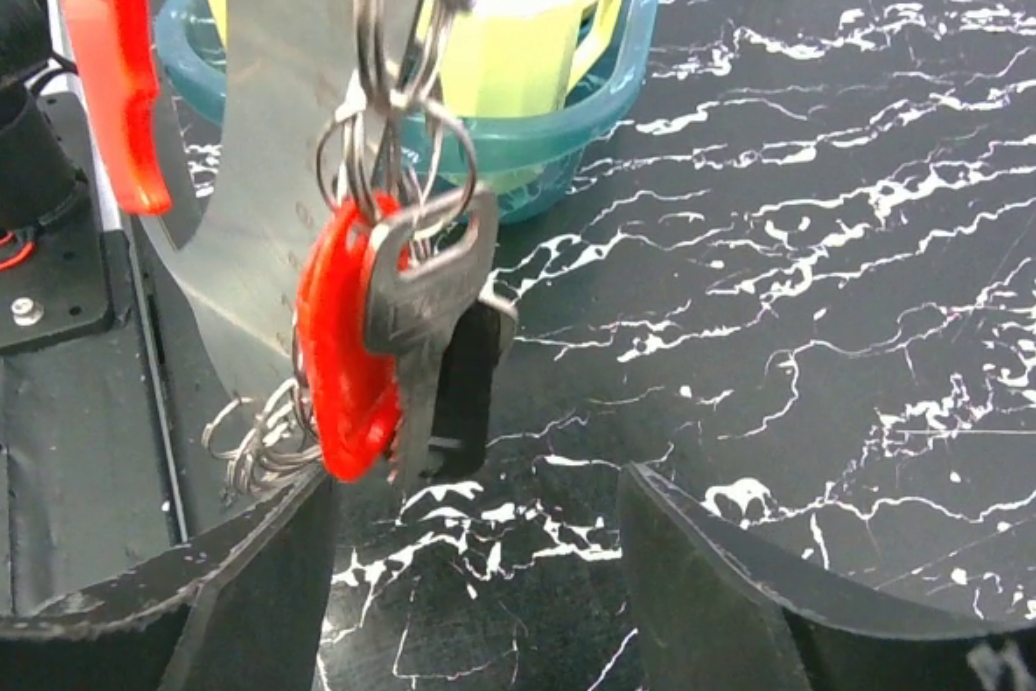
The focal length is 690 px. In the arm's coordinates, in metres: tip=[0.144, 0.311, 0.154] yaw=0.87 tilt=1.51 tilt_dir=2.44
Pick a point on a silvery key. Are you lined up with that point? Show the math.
Silvery key: pixel (429, 287)
Where the gripper would land if lowered vertically: (476, 479)
Error right in the picture ≈ -0.007 m
Error up in the picture ≈ -0.011 m, after correcting for the viewing angle (in raw pixels, the point is above the landing spot)
Picture right, in the arm's axes = (cos(yaw), sin(yaw)) = (cos(0.87), sin(0.87)) = (0.645, 0.764)
Picture up, in the arm's axes = (-sin(yaw), cos(yaw)) = (-0.764, 0.645)
Move = error right * picture right + error up * picture up = -0.007 * (0.645, 0.764) + (-0.011) * (-0.764, 0.645) = (0.004, -0.012) m
New position = tip + move = (0.144, 0.311) + (0.004, -0.012) = (0.148, 0.299) m
Distance to move = sqrt(0.004^2 + (-0.012)^2) = 0.013 m
Lined up (within 0.02 m)? 0.013 < 0.02, so yes
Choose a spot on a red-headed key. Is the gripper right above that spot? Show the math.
Red-headed key: pixel (343, 340)
Where the gripper would land if lowered vertically: (476, 479)
Error right in the picture ≈ -0.017 m
Error up in the picture ≈ -0.018 m, after correcting for the viewing angle (in raw pixels, the point is above the landing spot)
Picture right, in the arm's axes = (cos(yaw), sin(yaw)) = (cos(0.87), sin(0.87)) = (0.645, 0.764)
Picture up, in the arm's axes = (-sin(yaw), cos(yaw)) = (-0.764, 0.645)
Move = error right * picture right + error up * picture up = -0.017 * (0.645, 0.764) + (-0.018) * (-0.764, 0.645) = (0.003, -0.025) m
New position = tip + move = (0.144, 0.311) + (0.003, -0.025) = (0.147, 0.286) m
Distance to move = sqrt(0.003^2 + (-0.025)^2) = 0.025 m
Lined up (within 0.02 m)? 0.025 >= 0.02, so no
